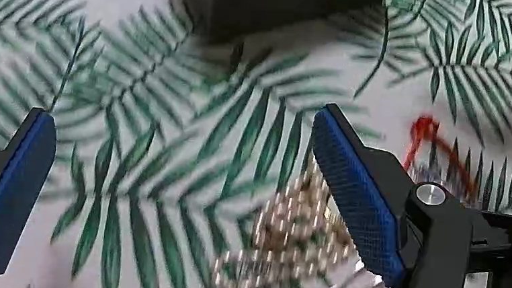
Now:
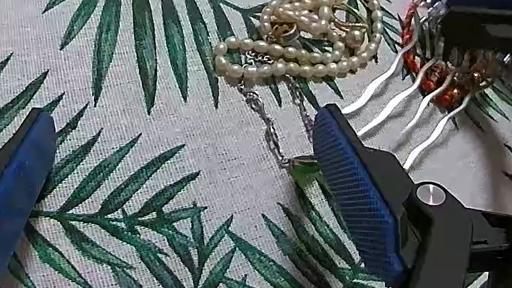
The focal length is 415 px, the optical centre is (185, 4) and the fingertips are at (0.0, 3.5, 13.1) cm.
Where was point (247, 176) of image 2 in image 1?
out of view
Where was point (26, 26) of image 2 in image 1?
[37, 258]
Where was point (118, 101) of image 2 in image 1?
out of view
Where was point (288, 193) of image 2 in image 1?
out of view
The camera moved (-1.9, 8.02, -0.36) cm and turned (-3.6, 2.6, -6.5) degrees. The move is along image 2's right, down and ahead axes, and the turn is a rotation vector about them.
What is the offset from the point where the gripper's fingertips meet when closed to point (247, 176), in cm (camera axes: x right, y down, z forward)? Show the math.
In image 1: out of view, so can't triangulate
Depth ≈ 12.4 cm
Right of the camera ≈ 2.0 cm
Down from the camera ≈ 5.5 cm
From the fingertips = (right, down, depth) − fingertips = (2.0, 5.5, 12.4) − (0.0, 3.5, 13.1) = (2.0, 2.0, -0.7) cm
Between the fingers? maybe
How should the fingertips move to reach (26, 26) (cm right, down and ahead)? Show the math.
In image 1: (37, 258)
Lens distortion: too large to triangulate
Depth ≈ 14.7 cm
Right of the camera ≈ -6.0 cm
Down from the camera ≈ 0.8 cm
From the fingertips = (right, down, depth) − fingertips = (-6.0, 0.8, 14.7) − (0.0, 3.5, 13.1) = (-6.0, -2.7, 1.6) cm
Between the fingers? no
